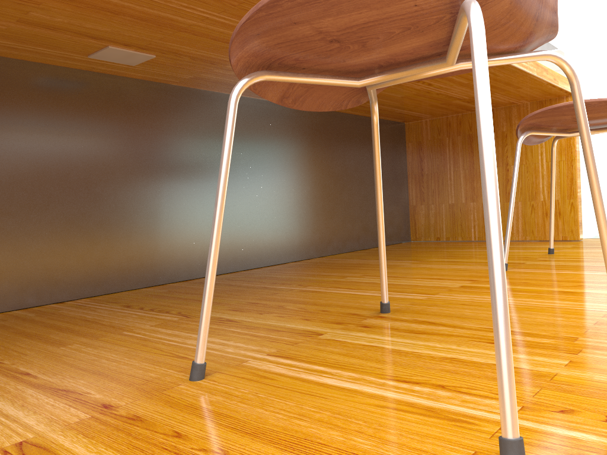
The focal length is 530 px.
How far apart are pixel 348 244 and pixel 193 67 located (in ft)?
3.34

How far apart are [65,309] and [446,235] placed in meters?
1.69

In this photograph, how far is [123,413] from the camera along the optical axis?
51 cm

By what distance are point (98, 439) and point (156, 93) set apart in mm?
1154

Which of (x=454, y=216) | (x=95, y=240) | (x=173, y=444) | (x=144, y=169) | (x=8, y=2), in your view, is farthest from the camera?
(x=454, y=216)

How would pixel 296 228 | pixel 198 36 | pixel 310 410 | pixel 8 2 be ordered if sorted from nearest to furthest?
pixel 310 410 < pixel 8 2 < pixel 198 36 < pixel 296 228

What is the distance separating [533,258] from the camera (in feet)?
5.15

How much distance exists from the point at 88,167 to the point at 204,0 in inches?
22.8

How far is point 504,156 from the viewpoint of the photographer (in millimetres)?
2172

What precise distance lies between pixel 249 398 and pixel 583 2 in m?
8.30

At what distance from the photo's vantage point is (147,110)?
142 centimetres

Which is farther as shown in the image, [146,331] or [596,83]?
[596,83]

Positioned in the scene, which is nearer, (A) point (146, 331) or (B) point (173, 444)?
(B) point (173, 444)

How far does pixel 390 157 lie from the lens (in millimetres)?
2358

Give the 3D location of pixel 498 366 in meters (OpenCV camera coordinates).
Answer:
(0.14, 0.10, 0.38)

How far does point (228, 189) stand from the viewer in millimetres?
1634

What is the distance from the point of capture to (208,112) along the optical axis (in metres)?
1.58

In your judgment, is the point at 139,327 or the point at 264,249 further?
the point at 264,249

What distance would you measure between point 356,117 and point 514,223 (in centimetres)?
78

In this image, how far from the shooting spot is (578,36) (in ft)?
28.5

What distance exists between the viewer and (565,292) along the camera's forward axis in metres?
1.00

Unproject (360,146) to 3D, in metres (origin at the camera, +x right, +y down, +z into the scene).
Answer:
(0.24, -0.34, 2.18)

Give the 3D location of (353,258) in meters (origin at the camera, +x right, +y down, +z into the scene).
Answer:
(0.18, 0.11, 1.86)
